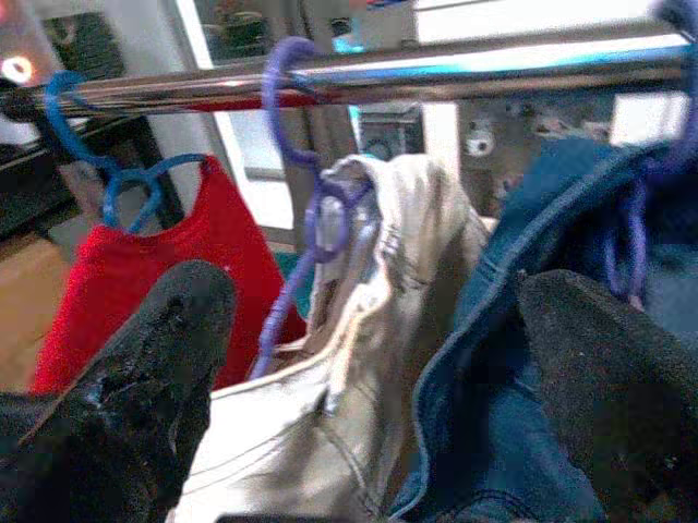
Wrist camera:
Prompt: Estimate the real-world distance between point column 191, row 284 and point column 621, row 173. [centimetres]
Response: Straight line: 14.4cm.

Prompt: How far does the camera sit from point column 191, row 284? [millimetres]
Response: I'd say 84mm.

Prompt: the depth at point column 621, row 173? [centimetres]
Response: Close to 15.1cm.

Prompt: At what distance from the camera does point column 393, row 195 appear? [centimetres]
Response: About 25.8cm from the camera.

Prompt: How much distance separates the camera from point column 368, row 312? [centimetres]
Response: 20.5cm from the camera.

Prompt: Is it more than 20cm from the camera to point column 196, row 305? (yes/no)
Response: no

